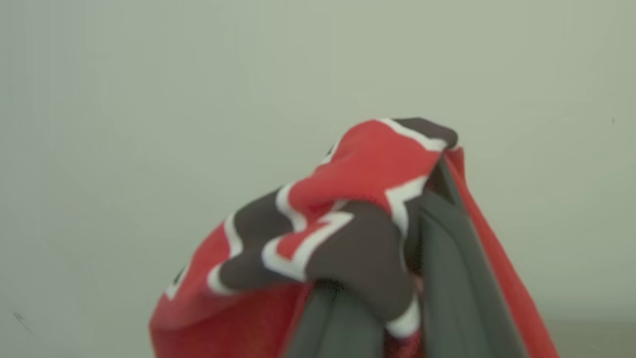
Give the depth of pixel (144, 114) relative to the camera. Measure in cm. It's 55.7 centimetres away.
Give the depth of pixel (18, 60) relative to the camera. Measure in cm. It's 55.3 centimetres away.
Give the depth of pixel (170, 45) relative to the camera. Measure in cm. It's 51.5 centimetres away.
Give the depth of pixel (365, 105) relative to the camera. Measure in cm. It's 50.6 centimetres away.
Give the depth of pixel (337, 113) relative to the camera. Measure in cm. It's 51.6 centimetres away.
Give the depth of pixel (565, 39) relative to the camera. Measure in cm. It's 43.7 centimetres away.
